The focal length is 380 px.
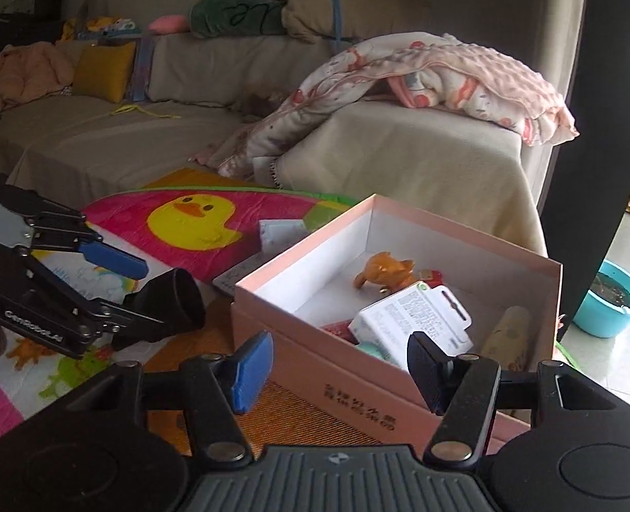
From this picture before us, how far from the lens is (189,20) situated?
1.200 meters

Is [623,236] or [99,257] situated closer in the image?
[99,257]

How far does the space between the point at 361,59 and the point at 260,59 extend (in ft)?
2.328

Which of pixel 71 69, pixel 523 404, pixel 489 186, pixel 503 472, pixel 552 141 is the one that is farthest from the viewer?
pixel 71 69

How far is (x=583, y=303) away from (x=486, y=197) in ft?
3.174

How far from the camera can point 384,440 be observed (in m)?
0.212

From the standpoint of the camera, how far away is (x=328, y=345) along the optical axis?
20.4 cm

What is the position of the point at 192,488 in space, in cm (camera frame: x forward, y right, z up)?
(4.8, -1.9, -3.5)

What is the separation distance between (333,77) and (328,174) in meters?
0.173

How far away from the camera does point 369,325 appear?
251mm

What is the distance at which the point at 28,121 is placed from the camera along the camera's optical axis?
1109 mm

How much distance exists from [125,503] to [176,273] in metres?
0.239

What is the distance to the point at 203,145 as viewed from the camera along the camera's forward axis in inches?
33.59

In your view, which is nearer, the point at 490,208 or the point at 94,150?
the point at 490,208

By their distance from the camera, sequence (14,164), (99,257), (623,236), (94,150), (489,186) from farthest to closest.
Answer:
(623,236), (14,164), (94,150), (489,186), (99,257)

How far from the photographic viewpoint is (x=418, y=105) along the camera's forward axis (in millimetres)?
463

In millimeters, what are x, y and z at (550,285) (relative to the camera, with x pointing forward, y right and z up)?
(294, 208, -27)

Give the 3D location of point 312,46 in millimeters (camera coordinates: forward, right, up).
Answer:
(1032, -16, 628)

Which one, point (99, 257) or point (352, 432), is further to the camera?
point (99, 257)

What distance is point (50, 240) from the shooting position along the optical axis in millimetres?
219

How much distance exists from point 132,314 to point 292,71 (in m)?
1.061

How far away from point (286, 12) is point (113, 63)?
822 millimetres

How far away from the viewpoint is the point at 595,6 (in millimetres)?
530
